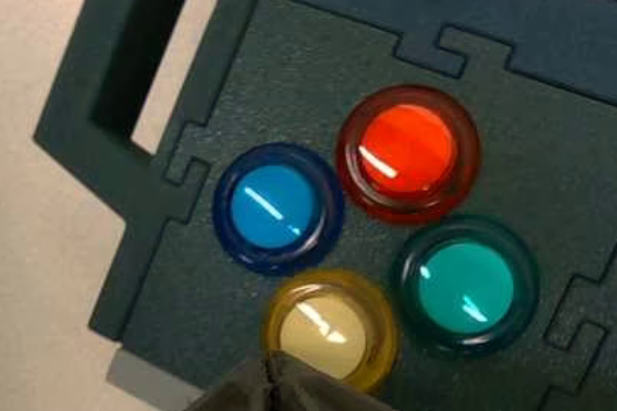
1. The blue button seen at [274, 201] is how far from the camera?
15.3 centimeters
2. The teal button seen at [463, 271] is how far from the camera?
14.1 centimeters
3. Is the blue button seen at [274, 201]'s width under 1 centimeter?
no
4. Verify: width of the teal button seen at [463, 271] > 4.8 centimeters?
no
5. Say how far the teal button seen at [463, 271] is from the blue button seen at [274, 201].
4.5 centimeters
